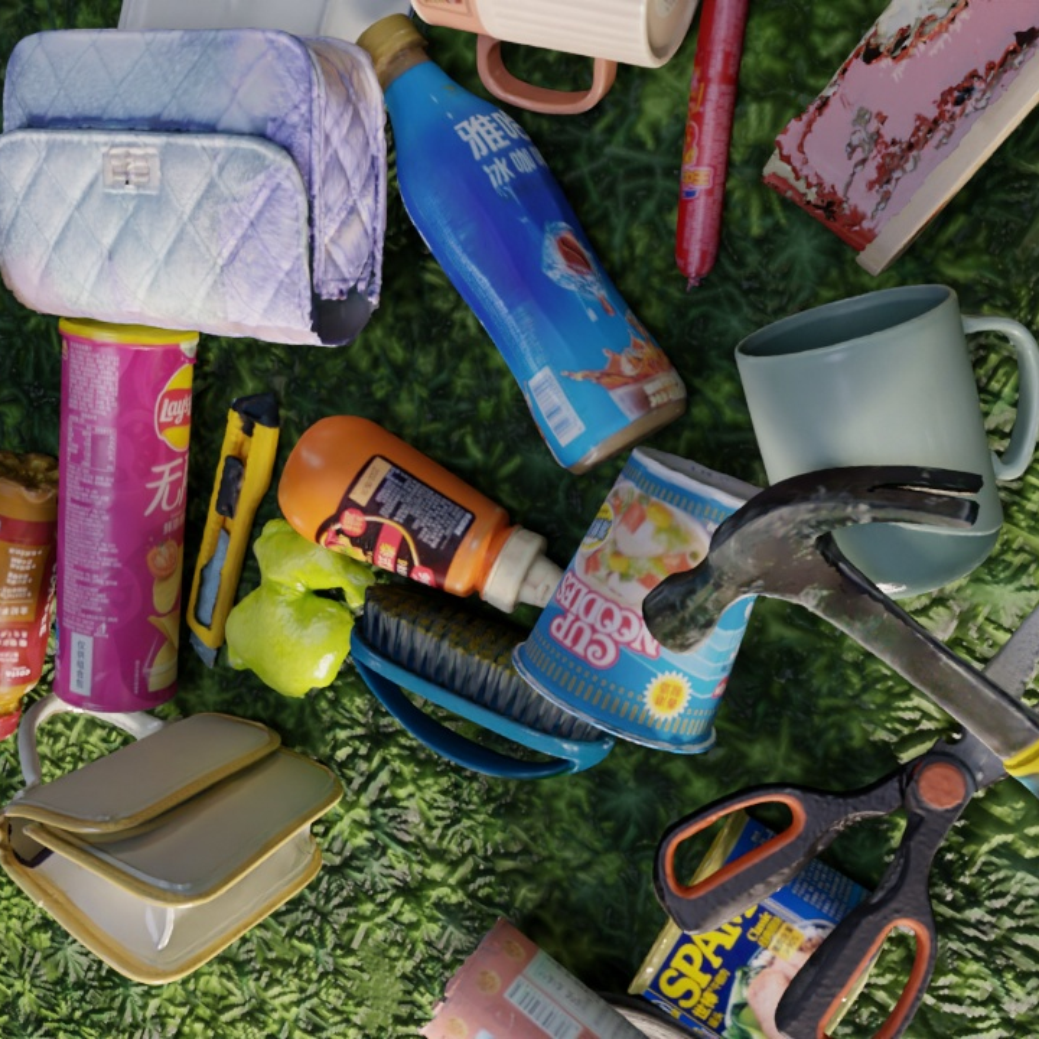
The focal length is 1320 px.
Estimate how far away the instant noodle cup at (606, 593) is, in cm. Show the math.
Edges: (702, 466), (600, 730)
Physical size across the view ~ 12.4 cm
Size in pixels = sqrt((702 - 600)**2 + (730 - 466)**2) = 283 px
Depth = focal length * physical size / size in pixels = 1320 * 12.4 / 283 = 57.8 cm
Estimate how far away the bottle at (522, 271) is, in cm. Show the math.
Edges: (378, 20), (632, 442)
Physical size across the view ~ 22.0 cm
Size in pixels = sqrt((632 - 378)**2 + (442 - 20)**2) = 493 px
Depth = focal length * physical size / size in pixels = 1320 * 22.0 / 493 = 58.9 cm
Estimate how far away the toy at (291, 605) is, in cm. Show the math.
Edges: (319, 545), (267, 685)
Physical size across the view ~ 7.9 cm
Size in pixels = sqrt((319 - 267)**2 + (685 - 545)**2) = 149 px
Depth = focal length * physical size / size in pixels = 1320 * 7.9 / 149 = 70.0 cm
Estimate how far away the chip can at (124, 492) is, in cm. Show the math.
Edges: (129, 326), (122, 712)
Physical size across the view ~ 21.0 cm
Size in pixels = sqrt((129 - 122)**2 + (712 - 326)**2) = 386 px
Depth = focal length * physical size / size in pixels = 1320 * 21.0 / 386 = 71.8 cm
